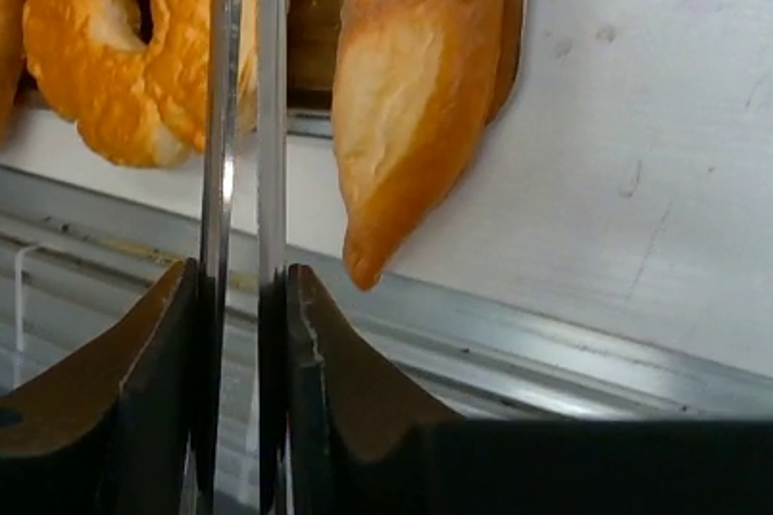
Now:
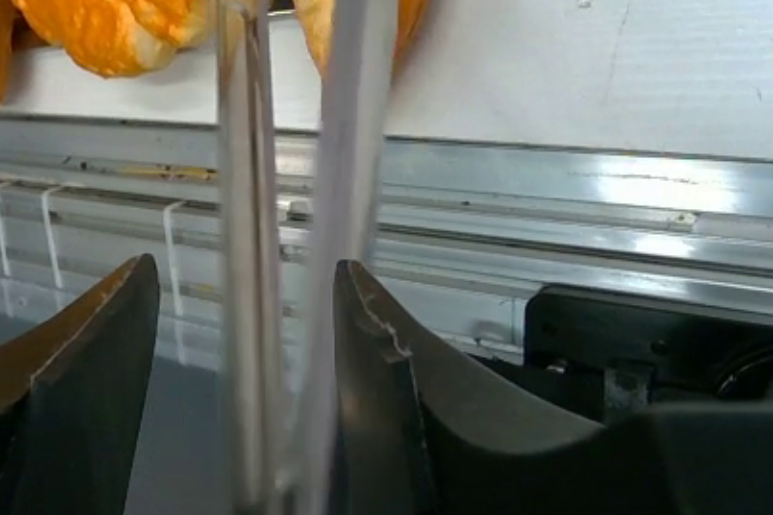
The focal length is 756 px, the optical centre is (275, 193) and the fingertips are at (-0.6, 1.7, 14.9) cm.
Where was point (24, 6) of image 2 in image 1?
[39, 75]
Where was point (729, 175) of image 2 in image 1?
[744, 385]
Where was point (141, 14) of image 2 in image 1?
[168, 115]
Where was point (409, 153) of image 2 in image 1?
[420, 294]
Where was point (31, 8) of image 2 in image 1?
[48, 80]
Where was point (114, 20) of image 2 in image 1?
[138, 114]
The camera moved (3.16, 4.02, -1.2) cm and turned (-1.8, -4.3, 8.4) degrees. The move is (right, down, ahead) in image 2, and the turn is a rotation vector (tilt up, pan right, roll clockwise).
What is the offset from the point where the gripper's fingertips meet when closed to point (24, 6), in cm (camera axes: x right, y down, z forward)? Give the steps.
Same point in image 1: (39, 75)
Lens distortion: small
With the camera's turn undone = (39, 75) rotated by (1.8, 4.3, -8.4) degrees = (83, 85)
Disparity in y = 85 − 6 = 79 px
Pixels from centre = 85 − 193 = -108 px
Depth = (focal length × move down − pixels from centre × move ahead) ÷ disparity = (756 × 4.02 − (-108) × (-1.2)) ÷ 79 = (3039.12 − 129.6) ÷ 79 = 2909.52 ÷ 79 = 36.8 cm
Right of the camera = (x − centre x) × depth ÷ focal length = (24 − 275) × 36.8 ÷ 756 = -12.2 cm
Down from the camera = (y − centre y) × depth ÷ focal length = (6 − 193) × 36.8 ÷ 756 = -9.1 cm
From the fingertips = (right, down, depth) − fingertips = (-12.2, -9.1, 36.8) − (-0.6, 1.7, 14.9) = (-11.6, -10.8, 21.9) cm
Would the fingertips close on that exact spot? no
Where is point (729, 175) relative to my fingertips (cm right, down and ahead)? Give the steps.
Same point in image 1: (744, 385)
Lens distortion: small
With the camera's turn undone = (744, 385) rotated by (1.8, 4.3, -8.4) degrees = (846, 292)
Disparity in x = 846 − 729 = 117 px
Pixels from centre = 846 − 275 = 571 px
Depth = (focal length × move right − pixels from centre × move ahead) ÷ disparity = (756 × 3.16 − 571 × (-1.2)) ÷ 117 = (2388.96 − (-685.2)) ÷ 117 = 3074.16 ÷ 117 = 26.3 cm
Right of the camera ≈ 16.0 cm
Down from the camera ≈ -0.6 cm
From the fingertips = (right, down, depth) − fingertips = (16.0, -0.6, 26.3) − (-0.6, 1.7, 14.9) = (16.6, -2.3, 11.4) cm
Would the fingertips close on that exact spot? no
